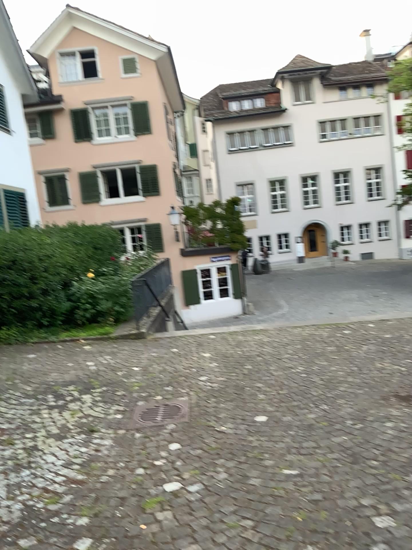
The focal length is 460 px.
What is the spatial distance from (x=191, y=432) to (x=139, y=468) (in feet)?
2.28

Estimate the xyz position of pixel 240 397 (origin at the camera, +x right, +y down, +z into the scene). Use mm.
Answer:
(344, 1272, 4680)

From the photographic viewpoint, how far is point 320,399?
4410mm

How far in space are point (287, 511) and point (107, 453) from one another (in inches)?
65.2

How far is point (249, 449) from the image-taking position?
3.53 metres

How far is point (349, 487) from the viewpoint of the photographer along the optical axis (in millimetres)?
2838

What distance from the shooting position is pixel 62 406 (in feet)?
16.2

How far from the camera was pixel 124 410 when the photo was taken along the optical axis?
468 centimetres

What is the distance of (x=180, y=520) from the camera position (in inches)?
106

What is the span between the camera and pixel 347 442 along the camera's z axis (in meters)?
3.47

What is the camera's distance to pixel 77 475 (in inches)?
133

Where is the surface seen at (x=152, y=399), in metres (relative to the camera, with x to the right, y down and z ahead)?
(-0.59, 1.36, 4.93)

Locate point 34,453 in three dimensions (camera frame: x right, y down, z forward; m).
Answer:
(-1.44, 1.50, 3.80)

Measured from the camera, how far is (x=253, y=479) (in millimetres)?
3064
